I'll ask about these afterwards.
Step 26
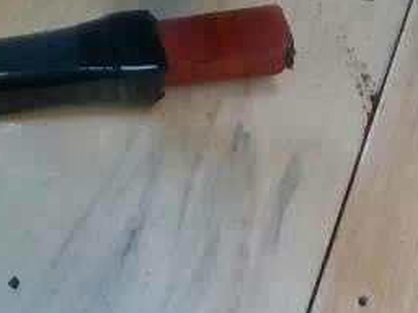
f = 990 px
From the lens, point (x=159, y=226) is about 33.4 centimetres away.
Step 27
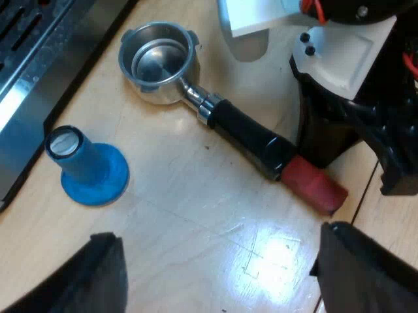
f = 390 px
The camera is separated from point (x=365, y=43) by 18.1 centimetres.
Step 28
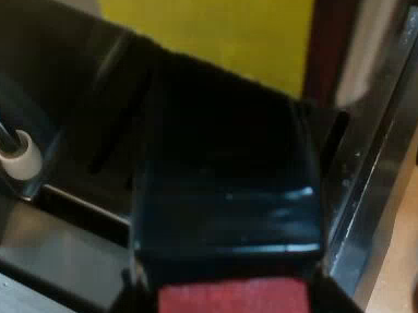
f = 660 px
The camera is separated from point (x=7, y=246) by 25.2 centimetres.
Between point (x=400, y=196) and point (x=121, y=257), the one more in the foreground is point (x=121, y=257).
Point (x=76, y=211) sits 25.3 centimetres from the camera.
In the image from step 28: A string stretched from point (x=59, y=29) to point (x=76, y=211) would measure 6.9 centimetres.
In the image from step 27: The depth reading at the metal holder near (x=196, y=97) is 31.5 centimetres.
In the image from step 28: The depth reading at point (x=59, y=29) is 23.9 centimetres.
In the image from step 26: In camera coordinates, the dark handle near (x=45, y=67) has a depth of 32.8 centimetres.
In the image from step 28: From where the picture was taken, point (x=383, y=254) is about 29.3 centimetres away.
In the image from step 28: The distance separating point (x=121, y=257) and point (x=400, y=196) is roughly 12.3 centimetres.
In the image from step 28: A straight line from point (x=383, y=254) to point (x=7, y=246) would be 15.9 centimetres long.
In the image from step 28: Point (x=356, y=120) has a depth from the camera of 26.7 centimetres.
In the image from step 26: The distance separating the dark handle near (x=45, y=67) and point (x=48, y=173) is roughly 3.6 centimetres.
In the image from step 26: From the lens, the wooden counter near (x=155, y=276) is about 32.5 centimetres away.
